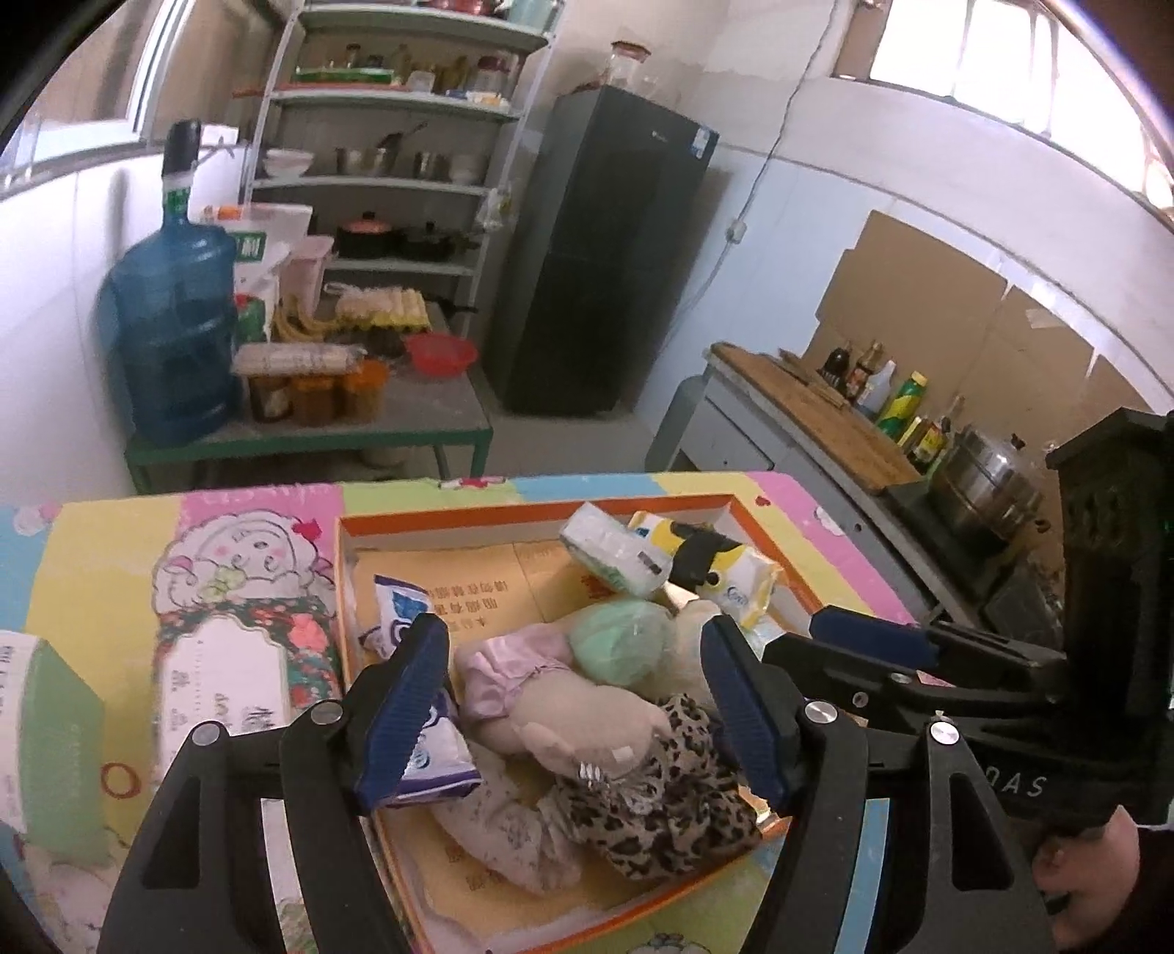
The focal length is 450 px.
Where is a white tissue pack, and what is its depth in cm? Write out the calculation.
Location: (613, 553)
Opposite edges: (566, 521), (665, 588)
Size in the image = √((665 − 566)² + (588 − 521)²) = 120 px
Actual size ≈ 5.9 cm
Depth = focal length × actual size ÷ size in the image = 450 × 5.9 ÷ 120 = 22.1 cm
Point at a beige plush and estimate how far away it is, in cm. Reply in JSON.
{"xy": [587, 722], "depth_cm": 14.4}
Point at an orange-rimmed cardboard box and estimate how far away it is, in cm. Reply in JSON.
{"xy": [513, 509], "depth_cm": 27.4}
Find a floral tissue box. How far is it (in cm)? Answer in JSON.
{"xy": [235, 674], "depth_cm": 11.8}
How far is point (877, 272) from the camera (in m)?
1.096
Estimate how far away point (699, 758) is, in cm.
16.9
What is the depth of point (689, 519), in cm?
35.6
